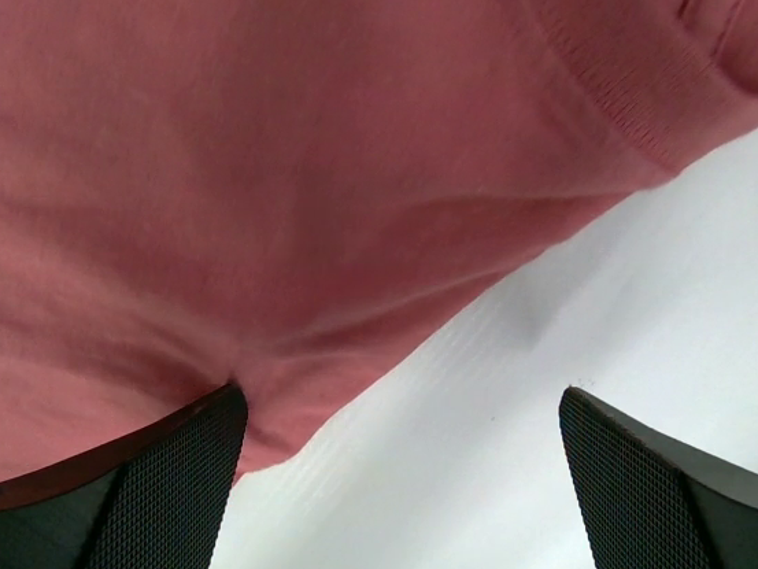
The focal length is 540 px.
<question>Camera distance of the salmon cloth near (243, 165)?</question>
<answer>It's roughly 11.1 centimetres from the lens.</answer>
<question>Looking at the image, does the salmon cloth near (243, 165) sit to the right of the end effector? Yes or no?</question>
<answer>No.</answer>
